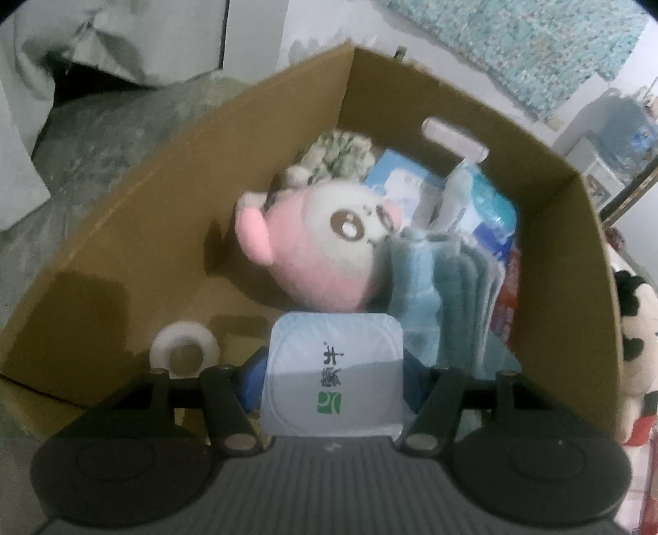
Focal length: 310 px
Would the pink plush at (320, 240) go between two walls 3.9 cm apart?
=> No.
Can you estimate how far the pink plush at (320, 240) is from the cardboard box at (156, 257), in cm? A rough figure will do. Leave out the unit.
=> 9
